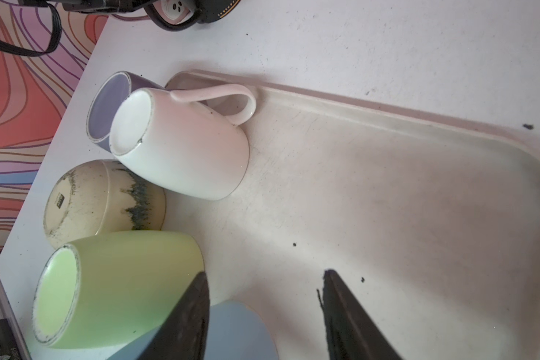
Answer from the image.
1. If this photo were mirrored left to right, would the cream mug at <181, 145> end up on the left half? Answer in JSON.
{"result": "no"}
2. If the image were rotated by four quarter turns, would the green mug at <113, 284> sit on the left or right? Answer in JSON.
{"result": "left"}
3. Suppose two copies of the cream mug at <181, 145> slid sideways at the same speed in opposite directions. Which way, left or right, is the one that exits the photo first going? Answer in JSON.
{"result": "left"}
